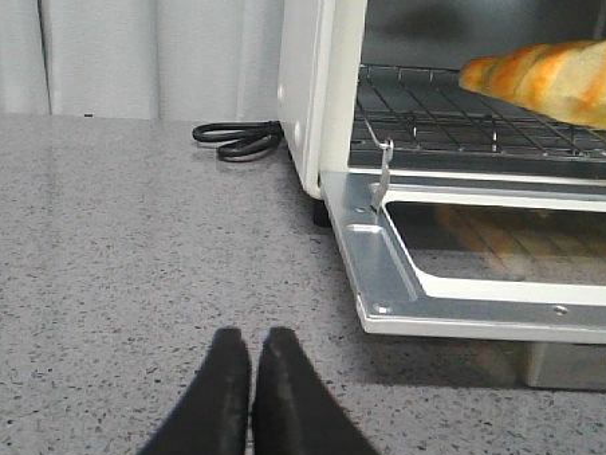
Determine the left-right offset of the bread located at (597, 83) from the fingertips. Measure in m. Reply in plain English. About 0.205 meters right, I think.
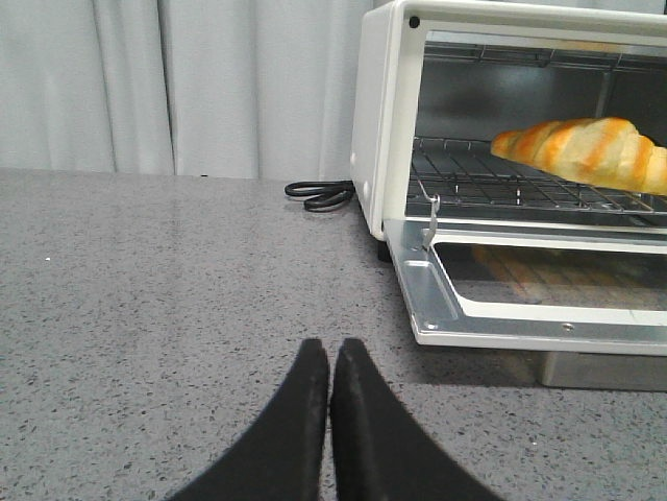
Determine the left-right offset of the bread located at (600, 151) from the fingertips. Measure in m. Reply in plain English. About 0.208 meters right, I think.
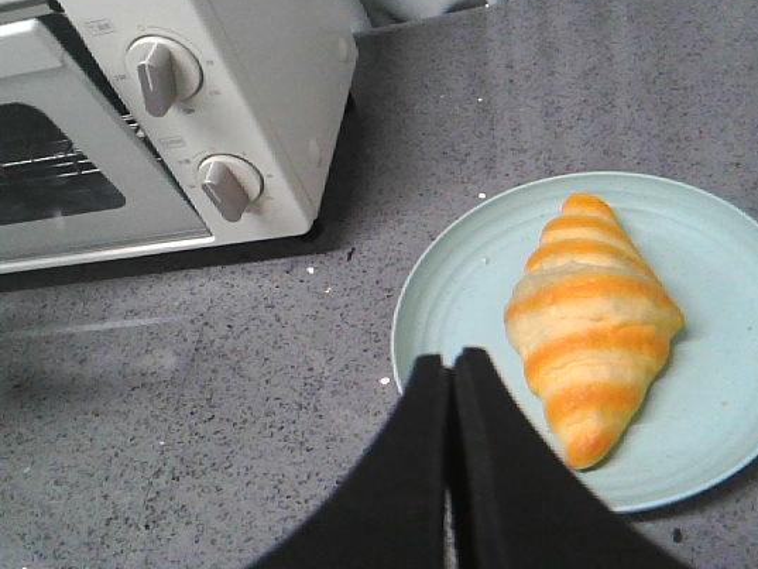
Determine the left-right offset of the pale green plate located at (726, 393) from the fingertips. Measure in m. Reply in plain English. About 0.125 meters right, I think.
